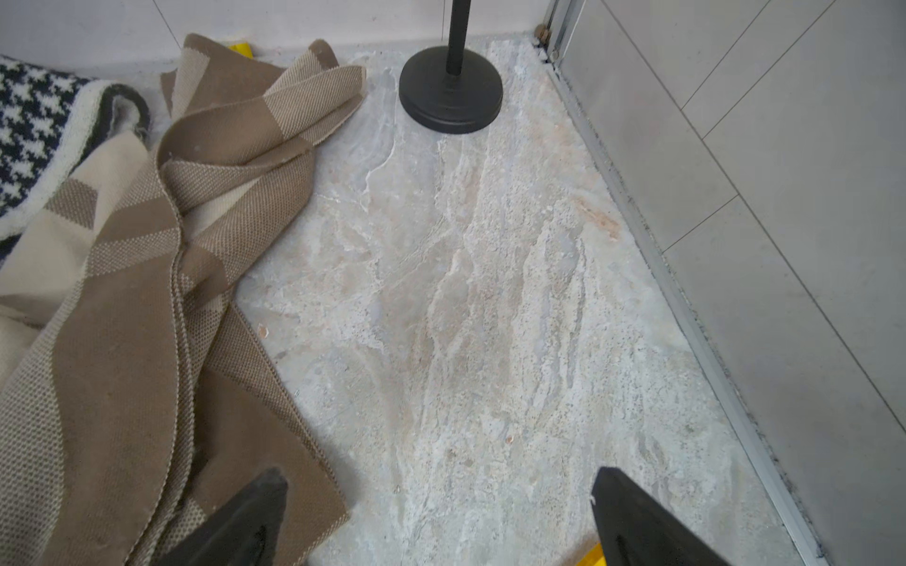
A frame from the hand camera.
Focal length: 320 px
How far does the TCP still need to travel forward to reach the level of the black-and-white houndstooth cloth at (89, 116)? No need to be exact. 27 centimeters
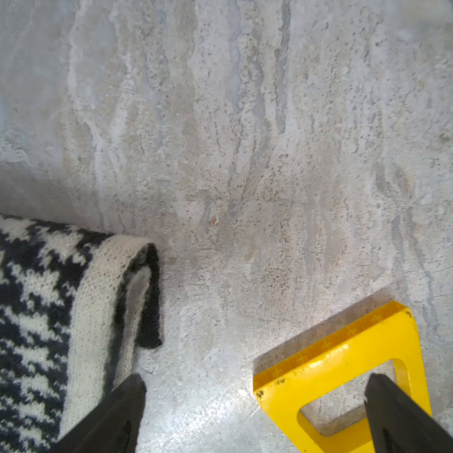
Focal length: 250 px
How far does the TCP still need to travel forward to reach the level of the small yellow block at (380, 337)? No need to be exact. 4 centimeters
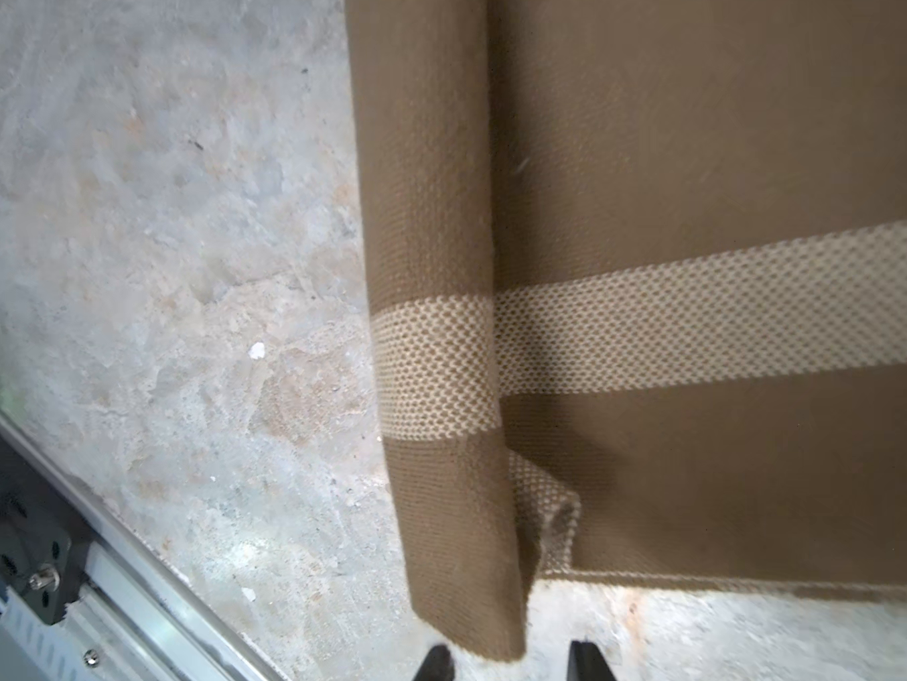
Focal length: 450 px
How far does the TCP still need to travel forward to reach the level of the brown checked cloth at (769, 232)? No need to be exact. 6 centimeters
